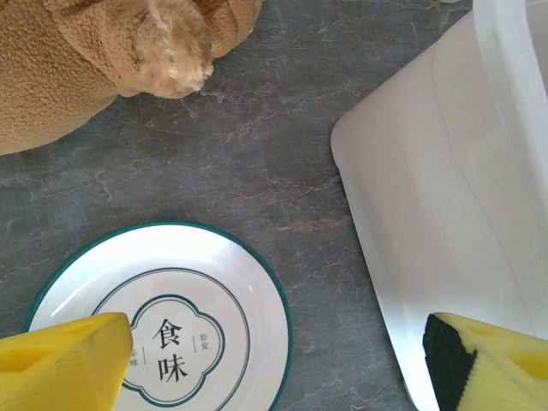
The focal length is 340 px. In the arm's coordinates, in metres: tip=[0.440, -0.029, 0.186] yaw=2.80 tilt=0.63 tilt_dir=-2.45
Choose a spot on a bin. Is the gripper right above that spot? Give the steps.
Bin: at (445, 197)
Going straight down, the gripper lands at: (200, 271)
Error right in the image ≈ 0.123 m
Error up in the image ≈ 0.045 m
Image right, in the arm's axes = (cos(yaw), sin(yaw)) = (cos(2.80), sin(2.80)) = (-0.942, 0.335)
Image up, in the arm's axes = (-sin(yaw), cos(yaw)) = (-0.335, -0.942)
Move = error right × image right + error up × image up = 0.123 × (-0.942, 0.335) + 0.045 × (-0.335, -0.942) = (-0.131, -0.001) m
Target = tip + move = (0.440, -0.029) + (-0.131, -0.001) = (0.309, -0.030) m
Length of the move = √((-0.131)² + (-0.001)²) = 0.131 m
Lined up (within 0.02 m)? 0.131 ≥ 0.02, so no
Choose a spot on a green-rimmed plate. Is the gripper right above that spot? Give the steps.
Green-rimmed plate: at (163, 330)
Going straight down, the gripper lands at: (200, 271)
Error right in the image ≈ -0.026 m
Error up in the image ≈ -0.040 m
Image right, in the arm's axes = (cos(yaw), sin(yaw)) = (cos(2.80), sin(2.80)) = (-0.942, 0.335)
Image up, in the arm's axes = (-sin(yaw), cos(yaw)) = (-0.335, -0.942)
Move = error right × image right + error up × image up = -0.026 × (-0.942, 0.335) + (-0.040) × (-0.335, -0.942) = (0.038, 0.029) m
Target = tip + move = (0.440, -0.029) + (0.038, 0.029) = (0.478, 0.000) m
Length of the move = √(0.038² + 0.029²) = 0.048 m
Lined up (within 0.02 m)? 0.048 ≥ 0.02, so no
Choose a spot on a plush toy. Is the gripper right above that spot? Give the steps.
Plush toy: at (86, 60)
Going straight down, the gripper lands at: (200, 271)
Error right in the image ≈ -0.065 m
Error up in the image ≈ 0.115 m
Image right, in the arm's axes = (cos(yaw), sin(yaw)) = (cos(2.80), sin(2.80)) = (-0.942, 0.335)
Image up, in the arm's axes = (-sin(yaw), cos(yaw)) = (-0.335, -0.942)
Move = error right × image right + error up × image up = -0.065 × (-0.942, 0.335) + 0.115 × (-0.335, -0.942) = (0.023, -0.130) m
Target = tip + move = (0.440, -0.029) + (0.023, -0.130) = (0.463, -0.159) m
Length of the move = √(0.023² + (-0.130)²) = 0.132 m
Lined up (within 0.02 m)? 0.132 ≥ 0.02, so no
